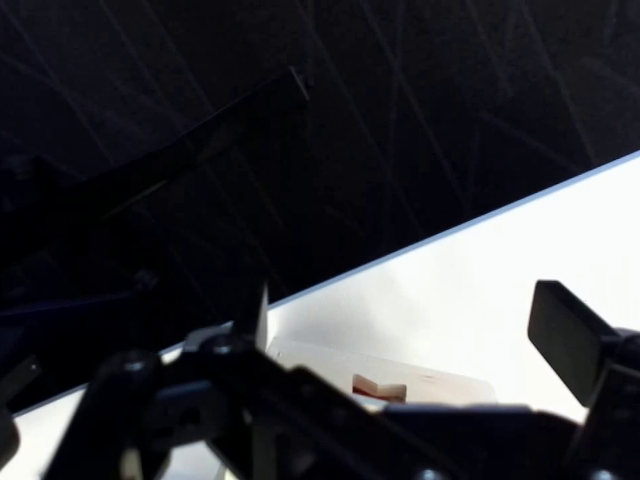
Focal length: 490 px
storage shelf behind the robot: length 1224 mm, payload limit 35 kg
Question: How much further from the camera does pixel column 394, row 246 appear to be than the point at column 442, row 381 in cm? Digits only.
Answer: 76.9

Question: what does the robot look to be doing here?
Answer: Possibly reaching for a small reddish-brown piece

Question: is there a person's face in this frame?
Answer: No, there's no face in view.

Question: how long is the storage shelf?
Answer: 1224 mm

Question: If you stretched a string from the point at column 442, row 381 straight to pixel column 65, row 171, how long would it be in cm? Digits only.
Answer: 108.1

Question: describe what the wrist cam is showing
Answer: A dark gripper reaches over a bright white table holding a pale, flat object with a small reddish-brown piece on or by it, next to a dark floor.

